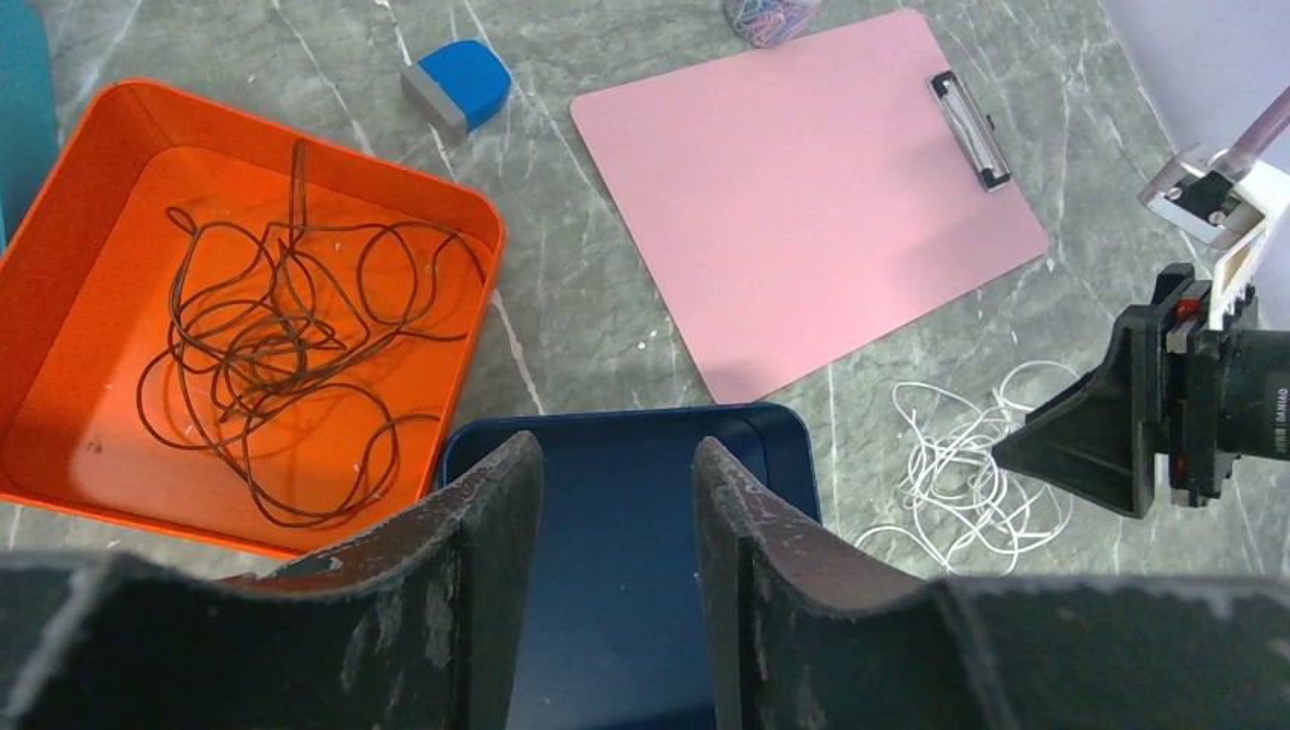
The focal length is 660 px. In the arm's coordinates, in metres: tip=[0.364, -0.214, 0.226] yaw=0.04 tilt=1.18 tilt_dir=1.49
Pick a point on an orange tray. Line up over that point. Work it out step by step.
Orange tray: pixel (163, 151)
Where the gripper would land: (515, 506)
Gap right in the image ≈ -0.191 m
Gap up in the image ≈ 0.171 m
Image right, in the arm's axes = (cos(yaw), sin(yaw)) = (cos(0.04), sin(0.04)) = (0.999, 0.040)
Image up, in the arm's axes = (-sin(yaw), cos(yaw)) = (-0.040, 0.999)
Move = gap right · image right + gap up · image up = -0.191 · (0.999, 0.040) + 0.171 · (-0.040, 0.999) = (-0.198, 0.163) m
New position = tip + move = (0.364, -0.214) + (-0.198, 0.163) = (0.166, -0.051) m
Length of the move = √((-0.198)² + 0.163²) = 0.256 m
Lined up to begin with (within 0.02 m)? 0.256 ≥ 0.02, so no
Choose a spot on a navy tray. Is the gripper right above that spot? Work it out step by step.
Navy tray: pixel (610, 672)
Where the gripper would land: (515, 506)
Gap right in the image ≈ 0.055 m
Gap up in the image ≈ -0.084 m
Image right, in the arm's axes = (cos(yaw), sin(yaw)) = (cos(0.04), sin(0.04)) = (0.999, 0.040)
Image up, in the arm's axes = (-sin(yaw), cos(yaw)) = (-0.040, 0.999)
Move = gap right · image right + gap up · image up = 0.055 · (0.999, 0.040) + (-0.084) · (-0.040, 0.999) = (0.058, -0.082) m
New position = tip + move = (0.364, -0.214) + (0.058, -0.082) = (0.422, -0.296) m
Length of the move = √(0.058² + (-0.082)²) = 0.100 m
Lined up (within 0.02 m)? 0.100 ≥ 0.02, so no
